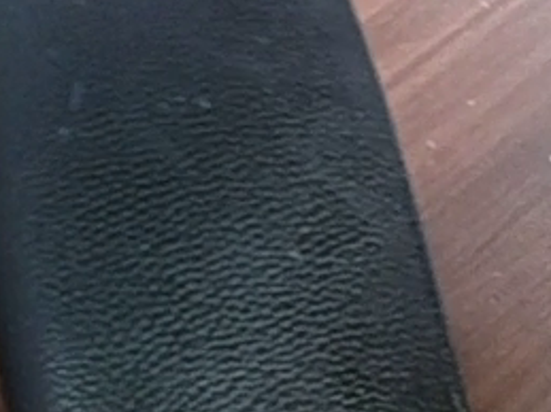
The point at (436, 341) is 1.6 inches above the table.
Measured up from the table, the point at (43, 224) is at 1.2 inches.
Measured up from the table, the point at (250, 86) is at 1.5 inches.
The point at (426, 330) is 1.6 inches above the table.
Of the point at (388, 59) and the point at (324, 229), the point at (388, 59) is lower.
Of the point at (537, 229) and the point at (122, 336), the point at (122, 336) is higher.
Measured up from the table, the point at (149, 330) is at 1.3 inches.
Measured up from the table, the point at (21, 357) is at 1.1 inches.
